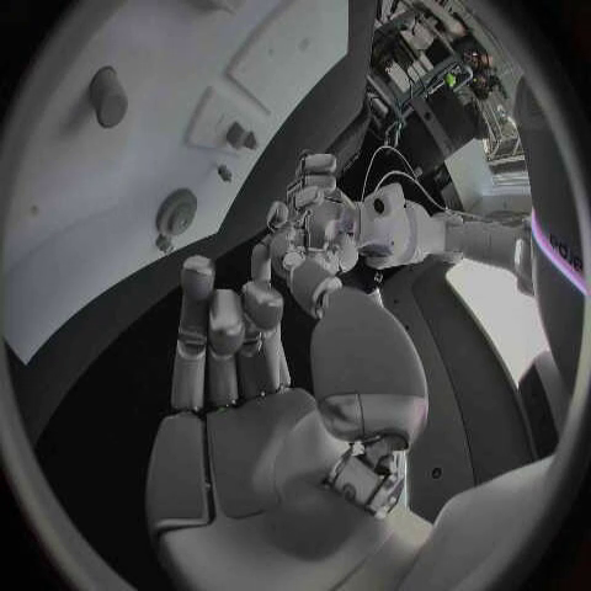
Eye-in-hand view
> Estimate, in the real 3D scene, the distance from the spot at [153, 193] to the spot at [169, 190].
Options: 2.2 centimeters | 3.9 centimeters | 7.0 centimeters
2.2 centimeters
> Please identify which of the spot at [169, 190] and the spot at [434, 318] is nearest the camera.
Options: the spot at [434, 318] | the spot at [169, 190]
the spot at [169, 190]
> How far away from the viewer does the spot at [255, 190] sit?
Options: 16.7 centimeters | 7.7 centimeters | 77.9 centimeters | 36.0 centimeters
36.0 centimeters
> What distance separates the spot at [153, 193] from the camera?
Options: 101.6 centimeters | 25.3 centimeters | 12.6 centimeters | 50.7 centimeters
12.6 centimeters
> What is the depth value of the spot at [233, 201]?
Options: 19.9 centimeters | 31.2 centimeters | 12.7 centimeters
31.2 centimeters
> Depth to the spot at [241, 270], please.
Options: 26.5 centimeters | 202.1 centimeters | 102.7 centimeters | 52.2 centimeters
102.7 centimeters
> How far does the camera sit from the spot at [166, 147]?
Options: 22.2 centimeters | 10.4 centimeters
10.4 centimeters
